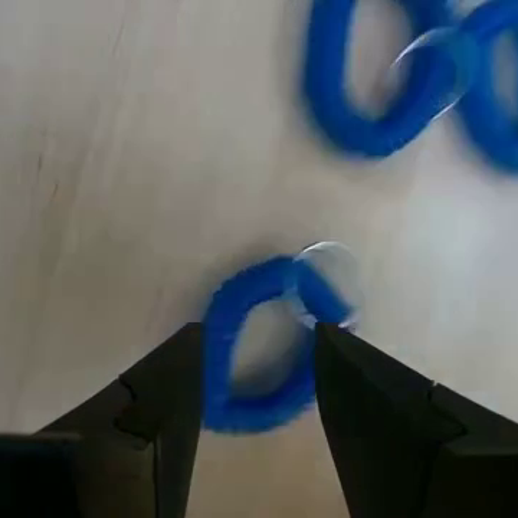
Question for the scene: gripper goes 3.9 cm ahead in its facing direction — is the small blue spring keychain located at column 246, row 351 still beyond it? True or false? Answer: False.
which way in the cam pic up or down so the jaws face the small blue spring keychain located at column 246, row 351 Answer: down
